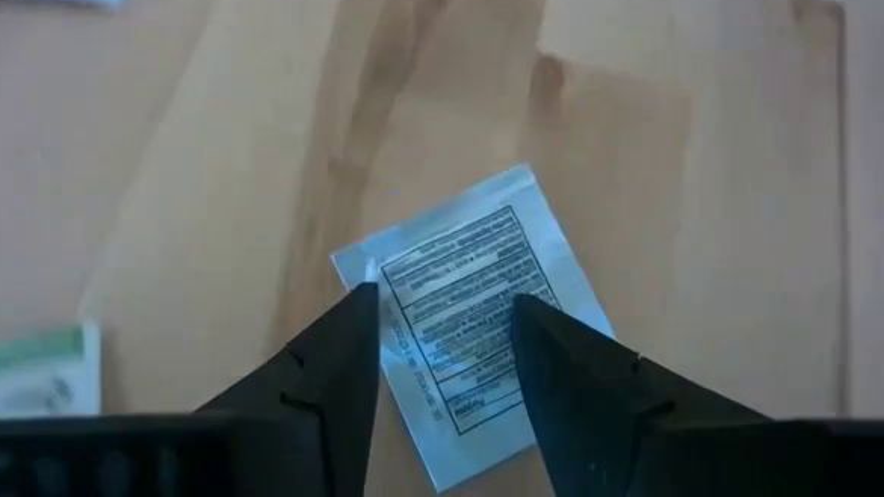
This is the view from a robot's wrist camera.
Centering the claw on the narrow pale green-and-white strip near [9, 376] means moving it 8.7 cm to the left and 0.4 cm down.
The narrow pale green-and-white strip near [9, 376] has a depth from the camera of 9.4 cm.
